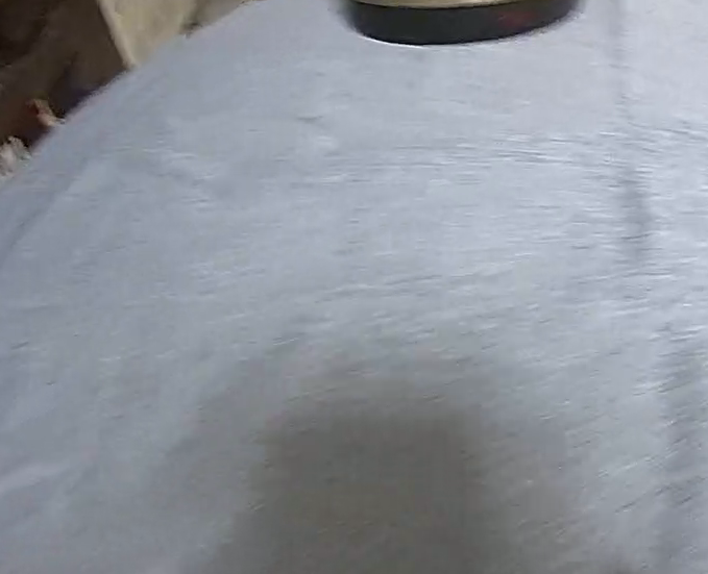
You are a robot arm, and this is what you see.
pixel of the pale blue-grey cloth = (395,250)
